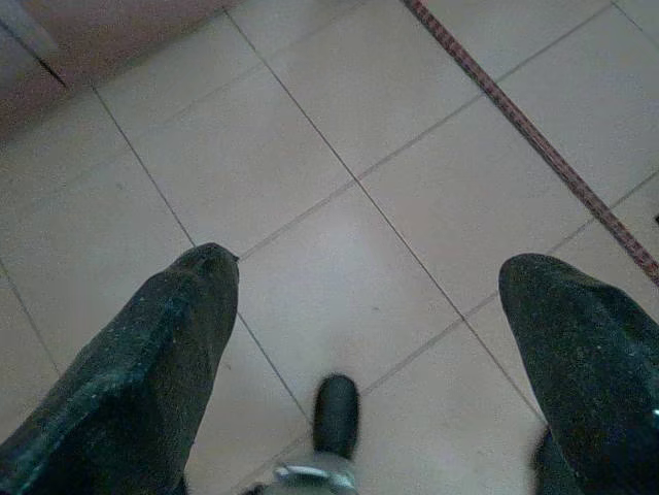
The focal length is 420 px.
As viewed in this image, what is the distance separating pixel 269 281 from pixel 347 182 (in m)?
0.226

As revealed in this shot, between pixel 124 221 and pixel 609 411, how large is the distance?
31.11 inches

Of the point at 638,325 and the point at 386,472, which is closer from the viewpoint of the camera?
the point at 638,325

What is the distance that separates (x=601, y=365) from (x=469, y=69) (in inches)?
33.20

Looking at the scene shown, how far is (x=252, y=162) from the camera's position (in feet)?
2.481

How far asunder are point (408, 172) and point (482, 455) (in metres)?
0.485

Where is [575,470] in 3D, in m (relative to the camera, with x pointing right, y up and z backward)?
(0.043, -0.040, -0.071)

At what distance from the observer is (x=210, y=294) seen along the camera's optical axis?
0.081 m

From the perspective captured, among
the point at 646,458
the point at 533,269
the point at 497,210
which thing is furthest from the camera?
the point at 497,210

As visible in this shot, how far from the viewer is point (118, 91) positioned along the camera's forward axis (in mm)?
795

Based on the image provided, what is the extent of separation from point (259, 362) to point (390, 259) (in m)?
0.280

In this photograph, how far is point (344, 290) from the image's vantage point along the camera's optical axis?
0.701 m

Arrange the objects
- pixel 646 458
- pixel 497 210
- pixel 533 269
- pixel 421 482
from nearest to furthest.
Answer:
1. pixel 646 458
2. pixel 533 269
3. pixel 421 482
4. pixel 497 210

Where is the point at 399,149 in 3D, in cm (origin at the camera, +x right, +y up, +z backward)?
(13.2, 17.0, -75.8)

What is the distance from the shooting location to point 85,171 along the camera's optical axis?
75.9 centimetres

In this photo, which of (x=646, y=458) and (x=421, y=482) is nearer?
(x=646, y=458)

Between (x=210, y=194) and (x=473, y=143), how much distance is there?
0.493 meters

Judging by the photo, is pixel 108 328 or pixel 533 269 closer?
pixel 108 328

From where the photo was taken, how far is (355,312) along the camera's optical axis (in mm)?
692

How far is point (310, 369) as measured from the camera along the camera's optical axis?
2.201ft

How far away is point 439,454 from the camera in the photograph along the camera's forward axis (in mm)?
641

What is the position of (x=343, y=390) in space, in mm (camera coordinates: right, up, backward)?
(24, -234, -638)

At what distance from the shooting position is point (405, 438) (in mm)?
647
